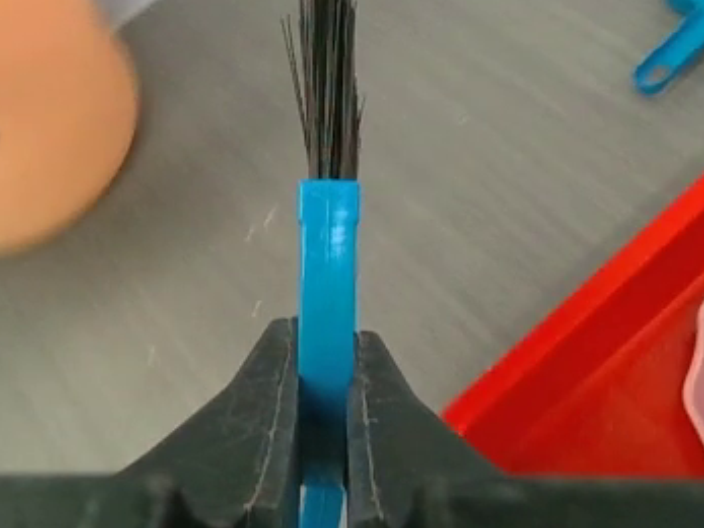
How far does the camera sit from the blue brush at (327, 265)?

Approximately 0.115 metres.

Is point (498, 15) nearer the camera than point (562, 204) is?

No.

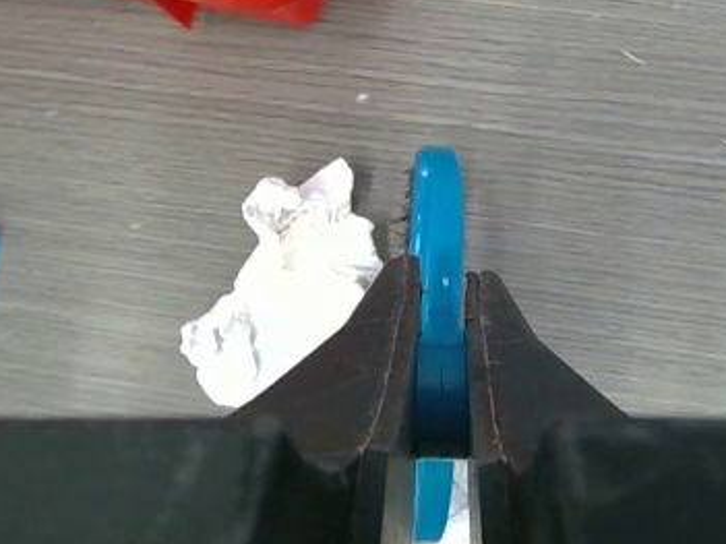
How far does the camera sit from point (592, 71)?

Approximately 0.269 metres.

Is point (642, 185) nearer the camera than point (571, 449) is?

No.

